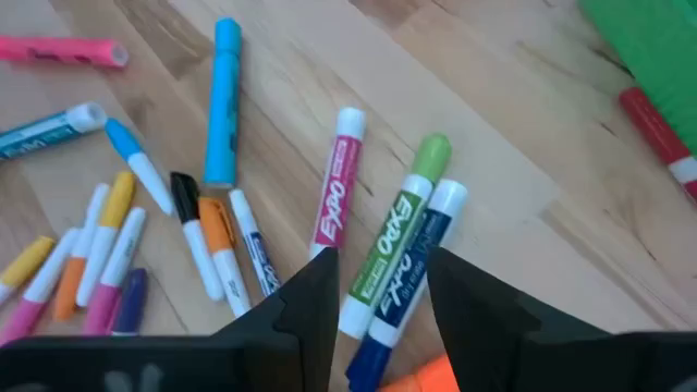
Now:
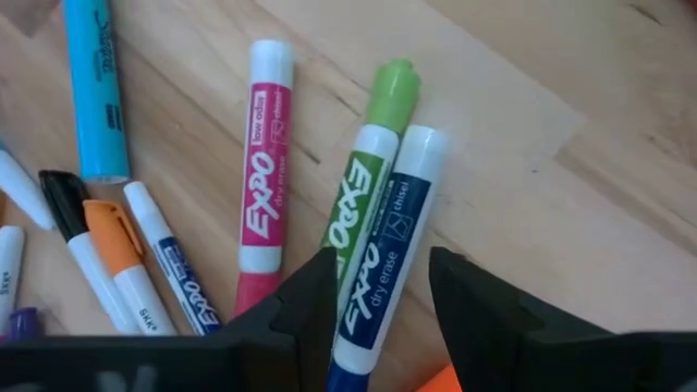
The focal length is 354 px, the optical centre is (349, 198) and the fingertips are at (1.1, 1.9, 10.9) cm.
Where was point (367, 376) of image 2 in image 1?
[391, 350]
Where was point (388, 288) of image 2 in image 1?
[414, 285]
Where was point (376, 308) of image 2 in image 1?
[404, 299]
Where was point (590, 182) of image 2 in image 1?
[562, 235]
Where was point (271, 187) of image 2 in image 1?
[341, 206]
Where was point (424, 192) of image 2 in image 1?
[446, 224]
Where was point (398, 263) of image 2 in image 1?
[423, 269]
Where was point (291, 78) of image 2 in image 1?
[363, 135]
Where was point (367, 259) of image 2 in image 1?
[402, 265]
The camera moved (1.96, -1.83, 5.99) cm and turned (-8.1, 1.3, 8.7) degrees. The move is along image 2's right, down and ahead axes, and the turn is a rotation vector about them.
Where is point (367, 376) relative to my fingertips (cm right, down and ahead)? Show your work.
Same point in image 1: (391, 350)
Lens distortion: small
With the camera's turn undone = (391, 350) rotated by (8.1, -1.3, -8.7) degrees = (399, 287)
Shift in y = 287 - 376 = -89 px
Pixels from centre = 287 - 198 = 89 px
Depth = (focal length * move down - pixels from centre * move ahead) / shift = (354 * (-1.83) - 89 * 5.99) / (-89) = (-647.82 - 533.11) / (-89) = -1180.93 / (-89) = 13.3 cm
Right of the camera = (x - centre x) * depth / focal length = (367 - 349) * 13.3 / 354 = 0.7 cm
Down from the camera = (y - centre y) * depth / focal length = (376 - 198) * 13.3 / 354 = 6.7 cm
Offset = (right, down, depth) - fingertips = (0.7, 6.7, 13.3) - (1.1, 1.9, 10.9) = (-0.4, 4.8, 2.4) cm
If I closed now, would that point be between the fingertips? no
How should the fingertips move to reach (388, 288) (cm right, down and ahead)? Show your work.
Same point in image 1: (414, 285)
Lens distortion: small
With the camera's turn undone = (414, 285) rotated by (8.1, -1.3, -8.7) degrees = (413, 223)
Shift in y = 223 - 288 = -65 px
Pixels from centre = 223 - 198 = 25 px
Depth = (focal length * move down - pixels from centre * move ahead) / shift = (354 * (-1.83) - 25 * 5.99) / (-65) = (-647.82 - 149.75) / (-65) = -797.57 / (-65) = 12.3 cm
Right of the camera = (x - centre x) * depth / focal length = (388 - 349) * 12.3 / 354 = 1.4 cm
Down from the camera = (y - centre y) * depth / focal length = (288 - 198) * 12.3 / 354 = 3.1 cm
Offset = (right, down, depth) - fingertips = (1.4, 3.1, 12.3) - (1.1, 1.9, 10.9) = (0.3, 1.2, 1.4) cm
If I closed now, would that point be between the fingertips? maybe
